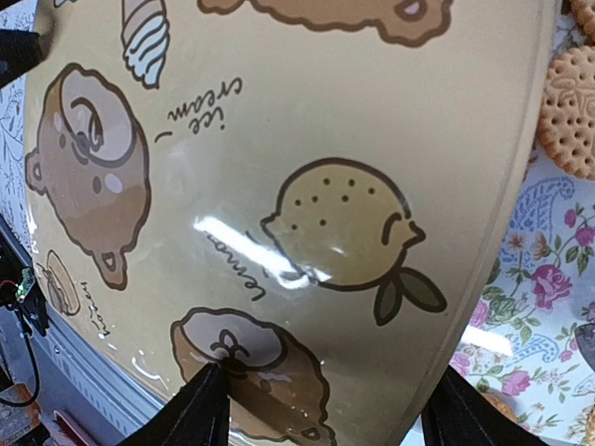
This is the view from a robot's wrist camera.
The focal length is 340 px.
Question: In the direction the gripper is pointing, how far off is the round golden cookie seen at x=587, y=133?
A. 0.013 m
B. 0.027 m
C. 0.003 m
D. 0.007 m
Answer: B

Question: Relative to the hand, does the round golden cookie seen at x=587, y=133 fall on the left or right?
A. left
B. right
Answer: B

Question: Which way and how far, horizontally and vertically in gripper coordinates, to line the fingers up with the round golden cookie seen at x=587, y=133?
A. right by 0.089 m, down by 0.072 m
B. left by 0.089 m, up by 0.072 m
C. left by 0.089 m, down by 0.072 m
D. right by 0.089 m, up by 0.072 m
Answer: D

